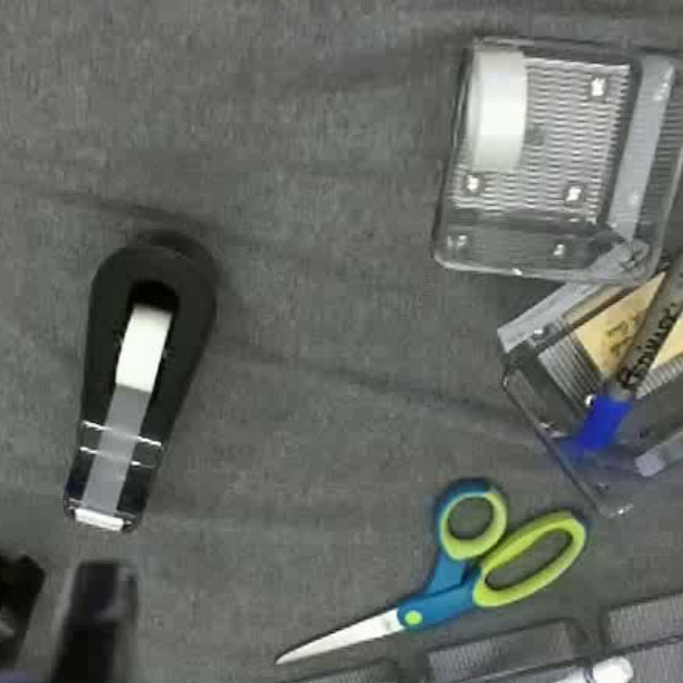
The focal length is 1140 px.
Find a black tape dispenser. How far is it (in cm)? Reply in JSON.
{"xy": [151, 316], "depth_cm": 57.6}
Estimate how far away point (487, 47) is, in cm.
52.8
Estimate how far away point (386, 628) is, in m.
0.704
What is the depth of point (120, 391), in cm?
60.0
